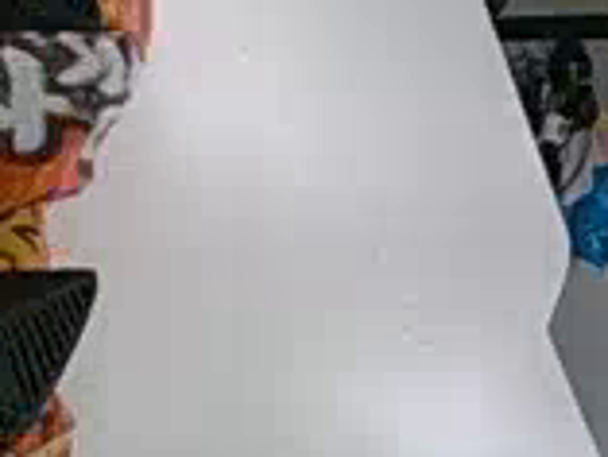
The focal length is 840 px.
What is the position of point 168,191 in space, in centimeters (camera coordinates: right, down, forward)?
(-5.7, -1.6, 36.6)

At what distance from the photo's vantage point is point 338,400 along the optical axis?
0.482 m

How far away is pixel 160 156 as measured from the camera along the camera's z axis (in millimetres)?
360

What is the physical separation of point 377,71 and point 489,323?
23.7 centimetres

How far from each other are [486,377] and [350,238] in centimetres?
21.6

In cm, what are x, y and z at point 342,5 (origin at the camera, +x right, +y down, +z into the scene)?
(2.1, -11.9, 44.0)

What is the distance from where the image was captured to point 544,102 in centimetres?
234.8

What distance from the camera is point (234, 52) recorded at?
38.4cm

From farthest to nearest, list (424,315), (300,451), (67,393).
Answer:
(424,315)
(300,451)
(67,393)

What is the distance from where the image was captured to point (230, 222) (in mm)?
398

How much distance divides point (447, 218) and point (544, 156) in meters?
1.923

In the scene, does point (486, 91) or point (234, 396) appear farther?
point (486, 91)

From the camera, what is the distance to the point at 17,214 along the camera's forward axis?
0.284 m

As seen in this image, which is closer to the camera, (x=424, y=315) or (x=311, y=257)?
(x=311, y=257)

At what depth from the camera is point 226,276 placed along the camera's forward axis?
0.399 m

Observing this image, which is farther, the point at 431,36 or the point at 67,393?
the point at 431,36

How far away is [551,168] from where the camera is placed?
2.396 metres

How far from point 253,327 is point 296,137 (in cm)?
9.6

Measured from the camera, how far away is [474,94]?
0.561 m

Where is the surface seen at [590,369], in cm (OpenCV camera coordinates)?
(103.5, 50.8, 300.4)

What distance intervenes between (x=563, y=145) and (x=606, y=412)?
127.2 centimetres

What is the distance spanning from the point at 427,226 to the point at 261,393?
16.6 centimetres

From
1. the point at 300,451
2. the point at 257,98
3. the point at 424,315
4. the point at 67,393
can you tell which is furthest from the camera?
the point at 424,315
